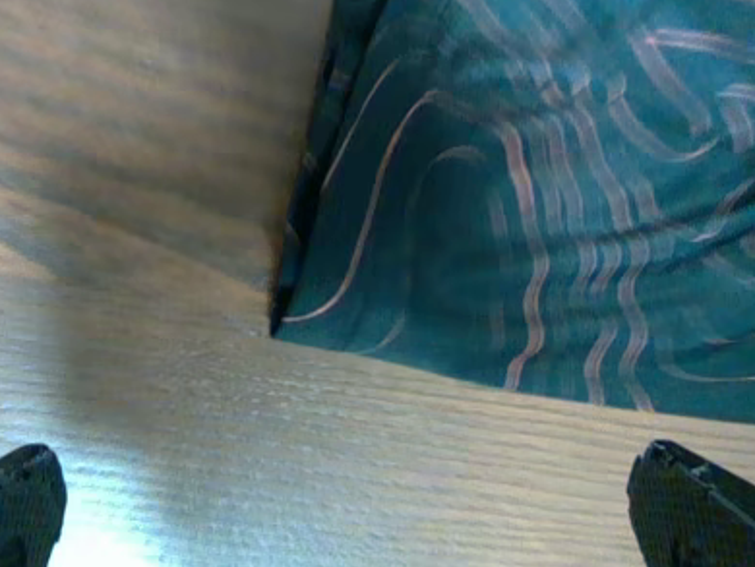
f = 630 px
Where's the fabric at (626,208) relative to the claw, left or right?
right

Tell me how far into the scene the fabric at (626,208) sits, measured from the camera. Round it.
0.21 m from the camera.

